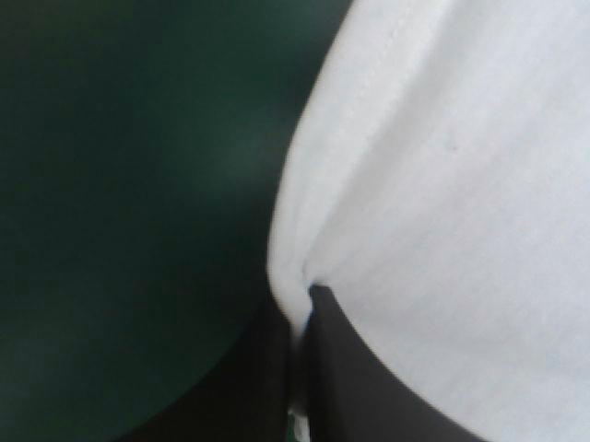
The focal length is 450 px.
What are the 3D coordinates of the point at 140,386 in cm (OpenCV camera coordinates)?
(-4.4, 5.4, 13.2)

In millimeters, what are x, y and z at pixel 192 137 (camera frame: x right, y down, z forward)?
(-24, -15, 110)

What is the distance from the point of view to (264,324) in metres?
0.096

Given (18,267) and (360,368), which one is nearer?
(360,368)

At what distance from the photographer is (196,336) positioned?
0.412 feet

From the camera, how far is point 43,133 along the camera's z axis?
0.112 m

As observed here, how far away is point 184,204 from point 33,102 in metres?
0.043

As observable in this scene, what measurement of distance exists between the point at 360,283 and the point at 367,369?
0.047m

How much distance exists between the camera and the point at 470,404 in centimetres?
14.2

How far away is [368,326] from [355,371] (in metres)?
0.053

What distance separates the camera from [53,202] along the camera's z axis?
0.118m

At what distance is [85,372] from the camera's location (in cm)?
13.2

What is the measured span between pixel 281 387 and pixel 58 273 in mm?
78

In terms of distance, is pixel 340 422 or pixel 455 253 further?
pixel 455 253

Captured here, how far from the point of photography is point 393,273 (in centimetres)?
12.7

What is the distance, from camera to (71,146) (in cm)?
11.3

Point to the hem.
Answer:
[304,231]

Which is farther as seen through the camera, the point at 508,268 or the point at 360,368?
the point at 508,268
